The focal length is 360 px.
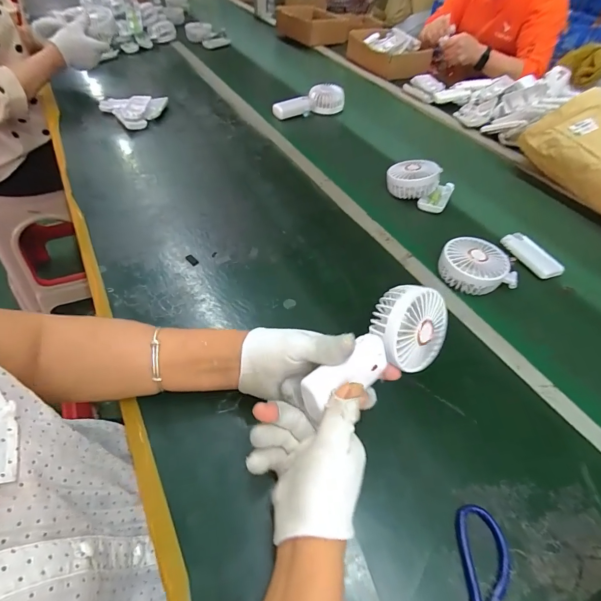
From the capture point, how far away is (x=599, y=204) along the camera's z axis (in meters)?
0.649

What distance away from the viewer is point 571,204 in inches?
26.88

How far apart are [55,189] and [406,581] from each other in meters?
1.100

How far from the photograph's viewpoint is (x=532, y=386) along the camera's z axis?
0.409 m

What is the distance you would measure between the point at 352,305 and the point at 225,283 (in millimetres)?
179

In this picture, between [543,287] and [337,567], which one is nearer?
[337,567]

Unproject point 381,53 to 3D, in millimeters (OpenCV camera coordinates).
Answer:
(237, -719, 1040)

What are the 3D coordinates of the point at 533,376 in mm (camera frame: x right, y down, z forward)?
(274, 90, 419)

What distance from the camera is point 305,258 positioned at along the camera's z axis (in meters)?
0.527

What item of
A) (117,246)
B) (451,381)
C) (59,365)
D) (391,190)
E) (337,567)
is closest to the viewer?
(337,567)

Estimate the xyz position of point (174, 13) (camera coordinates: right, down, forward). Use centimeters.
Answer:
(-44.2, -100.8, 125.3)

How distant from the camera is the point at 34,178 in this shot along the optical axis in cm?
90.6

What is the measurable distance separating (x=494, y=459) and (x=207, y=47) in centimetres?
136.6

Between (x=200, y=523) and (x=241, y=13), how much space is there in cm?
175.4

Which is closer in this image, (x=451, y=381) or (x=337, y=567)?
(x=337, y=567)

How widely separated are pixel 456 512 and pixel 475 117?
3.002ft

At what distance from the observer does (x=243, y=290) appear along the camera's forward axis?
489 mm

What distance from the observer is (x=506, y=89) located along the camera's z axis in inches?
34.71

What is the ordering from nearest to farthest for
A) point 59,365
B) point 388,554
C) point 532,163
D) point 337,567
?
1. point 337,567
2. point 388,554
3. point 59,365
4. point 532,163

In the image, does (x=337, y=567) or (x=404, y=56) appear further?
(x=404, y=56)

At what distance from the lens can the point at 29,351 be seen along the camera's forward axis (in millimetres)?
332

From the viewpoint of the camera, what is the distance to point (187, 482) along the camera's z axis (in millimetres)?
342

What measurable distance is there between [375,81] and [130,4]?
0.739m
